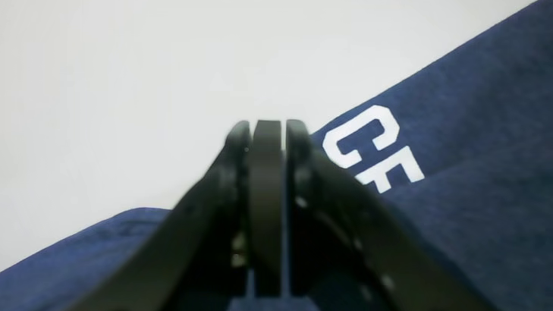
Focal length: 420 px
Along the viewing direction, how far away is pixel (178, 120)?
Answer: 25 centimeters
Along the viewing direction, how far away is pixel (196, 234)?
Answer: 8 centimeters
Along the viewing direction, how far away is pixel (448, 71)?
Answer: 18 centimeters
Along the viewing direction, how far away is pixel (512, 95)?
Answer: 16 centimeters
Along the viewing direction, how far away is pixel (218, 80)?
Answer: 24 centimeters
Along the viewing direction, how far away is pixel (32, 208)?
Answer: 30 centimeters
